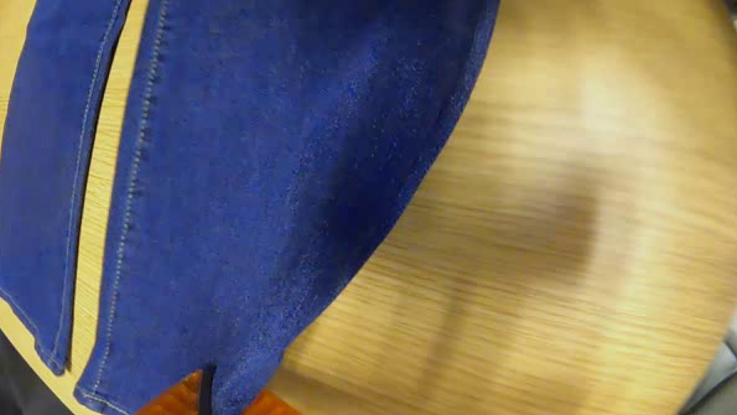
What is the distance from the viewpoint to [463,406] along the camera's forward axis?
0.376 feet

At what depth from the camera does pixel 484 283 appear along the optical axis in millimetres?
114

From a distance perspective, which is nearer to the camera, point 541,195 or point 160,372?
point 541,195

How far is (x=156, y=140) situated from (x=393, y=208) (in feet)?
0.360

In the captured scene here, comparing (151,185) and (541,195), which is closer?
(541,195)

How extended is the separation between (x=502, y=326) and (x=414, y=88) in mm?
83

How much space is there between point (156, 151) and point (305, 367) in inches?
4.80

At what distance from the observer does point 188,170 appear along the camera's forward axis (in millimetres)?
149

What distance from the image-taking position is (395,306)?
0.124 meters

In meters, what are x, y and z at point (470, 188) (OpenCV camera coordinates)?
(0.031, -0.006, 0.115)

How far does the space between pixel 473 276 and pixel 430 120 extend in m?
0.053

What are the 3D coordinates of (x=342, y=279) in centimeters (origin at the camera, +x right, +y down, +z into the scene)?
(-0.8, 2.7, 13.0)

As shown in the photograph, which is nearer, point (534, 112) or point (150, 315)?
point (534, 112)

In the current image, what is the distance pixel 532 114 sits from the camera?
0.106 m

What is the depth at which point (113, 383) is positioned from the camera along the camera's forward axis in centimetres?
17.5

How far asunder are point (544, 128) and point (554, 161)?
0.011 metres

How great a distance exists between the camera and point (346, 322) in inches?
5.15

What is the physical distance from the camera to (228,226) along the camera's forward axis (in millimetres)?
143

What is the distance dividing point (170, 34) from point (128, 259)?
12.7 centimetres

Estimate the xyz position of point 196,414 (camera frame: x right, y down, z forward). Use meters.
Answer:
(-0.047, 0.074, 0.099)

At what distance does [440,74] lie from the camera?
0.376ft
